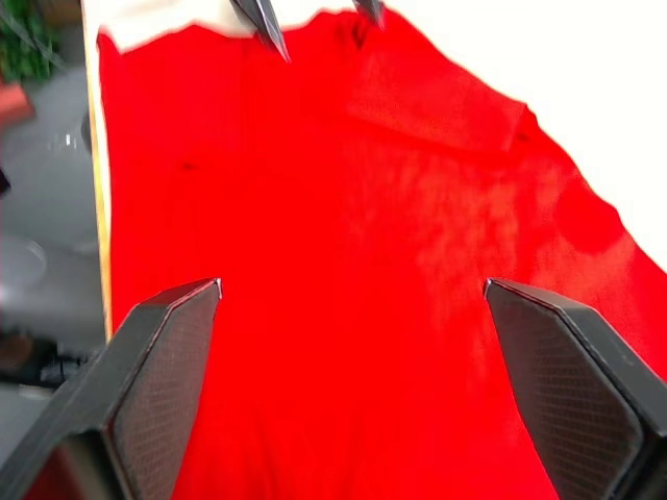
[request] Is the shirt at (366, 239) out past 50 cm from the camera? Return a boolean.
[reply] False
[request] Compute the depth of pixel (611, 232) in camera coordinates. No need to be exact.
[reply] 23 cm.
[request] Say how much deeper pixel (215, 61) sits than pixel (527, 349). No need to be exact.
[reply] 23 cm.
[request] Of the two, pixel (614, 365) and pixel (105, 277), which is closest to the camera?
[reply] Pixel (614, 365).
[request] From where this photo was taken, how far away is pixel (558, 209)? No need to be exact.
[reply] 25 cm.
